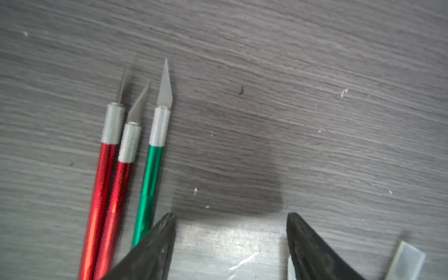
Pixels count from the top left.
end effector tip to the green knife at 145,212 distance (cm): 5
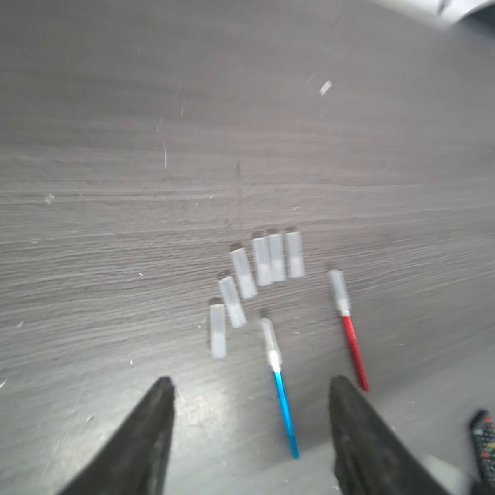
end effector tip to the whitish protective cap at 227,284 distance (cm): 15
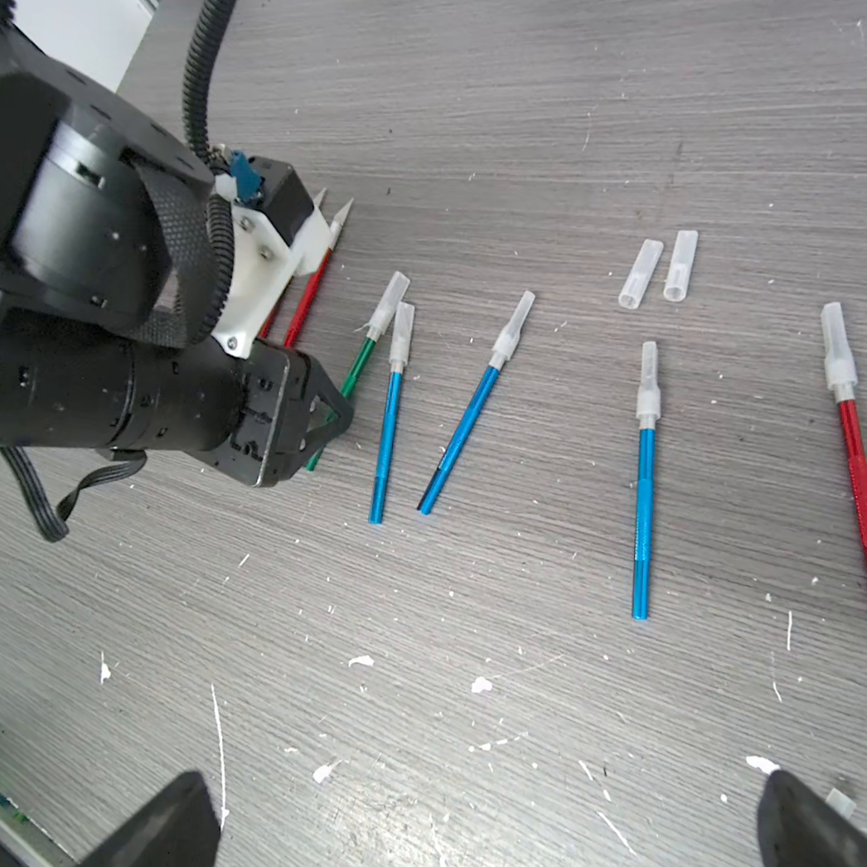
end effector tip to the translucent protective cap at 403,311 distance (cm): 33
